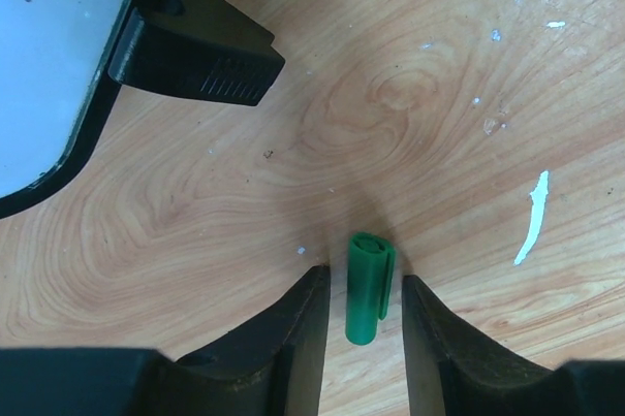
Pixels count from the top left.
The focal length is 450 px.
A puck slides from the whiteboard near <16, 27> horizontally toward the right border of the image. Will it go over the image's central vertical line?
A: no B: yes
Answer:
B
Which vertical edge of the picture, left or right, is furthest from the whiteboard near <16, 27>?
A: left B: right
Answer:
B
